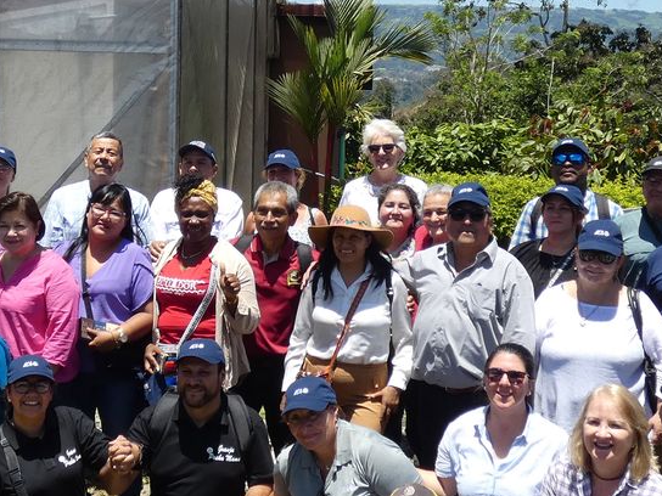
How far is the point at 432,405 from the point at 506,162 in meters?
12.1

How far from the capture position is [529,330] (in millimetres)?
5144

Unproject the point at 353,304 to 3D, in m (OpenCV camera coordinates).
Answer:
(0.10, 0.26, 5.37)

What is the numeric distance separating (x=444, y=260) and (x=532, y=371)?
92cm

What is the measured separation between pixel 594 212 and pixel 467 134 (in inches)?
458

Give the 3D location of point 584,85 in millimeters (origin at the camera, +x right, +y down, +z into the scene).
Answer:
(5651, -3628, 26210)

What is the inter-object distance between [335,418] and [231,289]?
105 cm

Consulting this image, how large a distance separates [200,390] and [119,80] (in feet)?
14.9

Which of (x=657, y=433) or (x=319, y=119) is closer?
(x=657, y=433)

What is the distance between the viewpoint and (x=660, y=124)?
53.2 ft

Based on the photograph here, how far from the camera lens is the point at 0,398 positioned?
5331mm

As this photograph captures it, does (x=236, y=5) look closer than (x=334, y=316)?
No

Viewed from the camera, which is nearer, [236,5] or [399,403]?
[399,403]

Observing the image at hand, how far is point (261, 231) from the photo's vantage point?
5594mm

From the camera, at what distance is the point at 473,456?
4.62 m

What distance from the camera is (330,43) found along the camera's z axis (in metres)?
15.6

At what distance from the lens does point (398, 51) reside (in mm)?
17140

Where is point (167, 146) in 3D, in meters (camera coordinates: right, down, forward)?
(-1.29, -0.79, 8.98)

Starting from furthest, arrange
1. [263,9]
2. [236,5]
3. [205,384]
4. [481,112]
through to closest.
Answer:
[481,112]
[263,9]
[236,5]
[205,384]

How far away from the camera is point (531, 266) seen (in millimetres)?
5881

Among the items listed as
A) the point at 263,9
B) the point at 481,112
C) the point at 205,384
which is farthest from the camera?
the point at 481,112

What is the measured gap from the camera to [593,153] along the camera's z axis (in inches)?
630

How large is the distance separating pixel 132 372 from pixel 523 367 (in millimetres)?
2193
